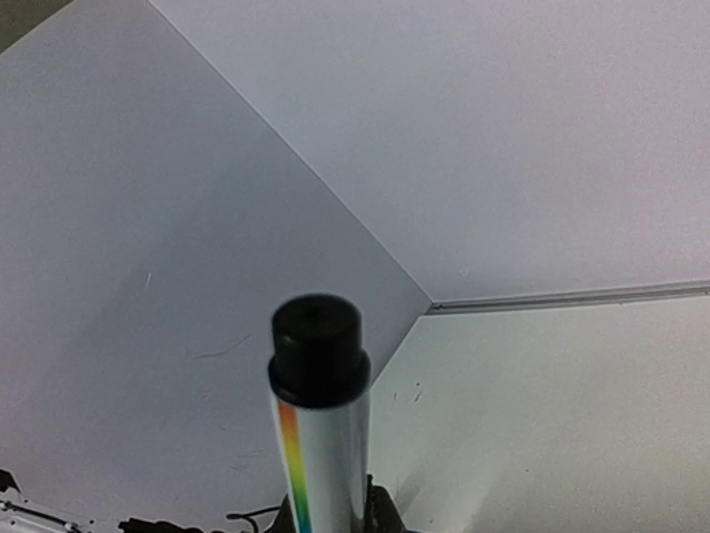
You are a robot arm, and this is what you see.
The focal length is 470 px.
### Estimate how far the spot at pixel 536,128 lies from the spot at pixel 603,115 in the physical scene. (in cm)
9.2 centimeters

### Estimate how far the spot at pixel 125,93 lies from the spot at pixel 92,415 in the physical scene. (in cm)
57.4 centimeters

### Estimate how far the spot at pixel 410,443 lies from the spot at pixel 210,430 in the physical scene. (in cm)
35.0 centimeters

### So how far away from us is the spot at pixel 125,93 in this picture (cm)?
75.5 centimeters

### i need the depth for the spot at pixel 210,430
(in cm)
77.3 centimeters

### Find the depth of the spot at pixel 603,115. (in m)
0.454 meters

